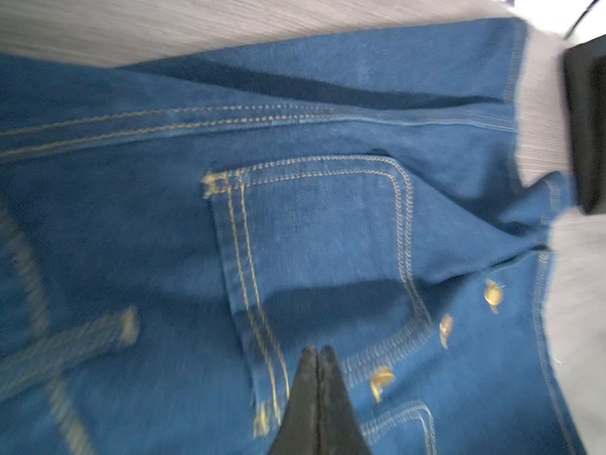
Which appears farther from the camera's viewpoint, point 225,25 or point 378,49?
point 378,49

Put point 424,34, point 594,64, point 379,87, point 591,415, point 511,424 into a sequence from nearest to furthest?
point 379,87 < point 424,34 < point 511,424 < point 594,64 < point 591,415

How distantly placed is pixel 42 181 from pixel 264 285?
0.316 feet

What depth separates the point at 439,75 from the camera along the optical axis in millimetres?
205

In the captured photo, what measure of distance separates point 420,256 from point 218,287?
0.13 m

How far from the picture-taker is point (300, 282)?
13.7 centimetres

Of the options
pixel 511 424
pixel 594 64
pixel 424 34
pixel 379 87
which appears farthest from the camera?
pixel 594 64

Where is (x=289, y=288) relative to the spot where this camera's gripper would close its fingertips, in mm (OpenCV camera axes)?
(-11, -18, 40)

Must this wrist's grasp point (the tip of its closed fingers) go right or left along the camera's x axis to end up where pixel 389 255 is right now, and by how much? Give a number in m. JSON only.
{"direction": "right", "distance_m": 0.052}

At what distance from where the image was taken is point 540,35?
29.4 cm

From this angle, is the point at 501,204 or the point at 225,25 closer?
the point at 225,25

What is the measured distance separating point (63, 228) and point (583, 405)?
0.56 m

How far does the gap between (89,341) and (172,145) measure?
8.2 centimetres

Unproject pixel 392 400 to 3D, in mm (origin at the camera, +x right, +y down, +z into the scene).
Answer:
(60, 108, 171)

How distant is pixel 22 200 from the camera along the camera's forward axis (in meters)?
0.10

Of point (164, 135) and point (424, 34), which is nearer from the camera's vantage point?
point (164, 135)

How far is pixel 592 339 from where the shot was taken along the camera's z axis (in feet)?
1.13

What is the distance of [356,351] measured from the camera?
14.3 centimetres

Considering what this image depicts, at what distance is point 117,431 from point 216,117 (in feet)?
0.42

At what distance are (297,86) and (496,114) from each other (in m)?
0.20

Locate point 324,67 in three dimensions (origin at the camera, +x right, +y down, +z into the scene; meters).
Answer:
(0.014, -0.097, 0.160)

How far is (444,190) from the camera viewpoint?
192 mm

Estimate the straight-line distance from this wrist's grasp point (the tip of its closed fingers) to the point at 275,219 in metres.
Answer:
0.07

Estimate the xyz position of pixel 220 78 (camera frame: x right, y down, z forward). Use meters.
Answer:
(-0.044, -0.074, 0.135)

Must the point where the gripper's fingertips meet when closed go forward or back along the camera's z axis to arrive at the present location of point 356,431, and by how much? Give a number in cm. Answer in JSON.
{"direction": "back", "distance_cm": 3.6}

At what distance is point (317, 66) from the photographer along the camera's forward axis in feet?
0.52

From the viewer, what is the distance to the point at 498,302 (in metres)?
0.23
